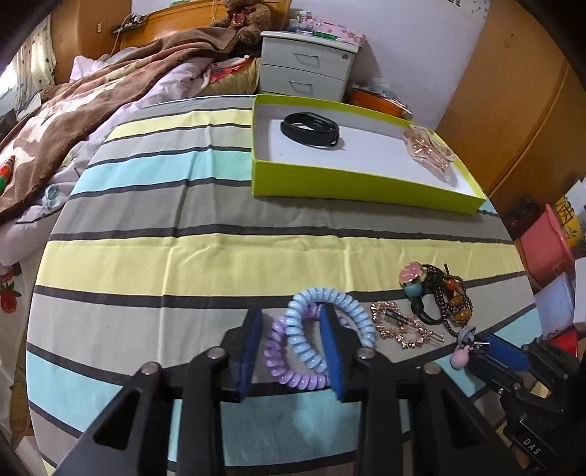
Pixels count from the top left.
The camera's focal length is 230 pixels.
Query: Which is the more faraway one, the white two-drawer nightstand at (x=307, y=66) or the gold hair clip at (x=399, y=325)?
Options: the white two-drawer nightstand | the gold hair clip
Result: the white two-drawer nightstand
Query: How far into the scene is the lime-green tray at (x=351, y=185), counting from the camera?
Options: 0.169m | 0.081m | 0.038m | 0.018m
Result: 0.169m
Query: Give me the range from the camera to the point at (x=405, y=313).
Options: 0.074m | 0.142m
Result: 0.142m
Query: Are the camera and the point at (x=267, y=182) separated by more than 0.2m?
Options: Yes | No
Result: No
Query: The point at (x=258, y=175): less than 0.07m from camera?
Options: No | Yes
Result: No
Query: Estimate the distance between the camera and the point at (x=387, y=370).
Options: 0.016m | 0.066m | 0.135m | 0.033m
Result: 0.066m
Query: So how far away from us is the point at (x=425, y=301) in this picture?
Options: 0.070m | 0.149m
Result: 0.149m
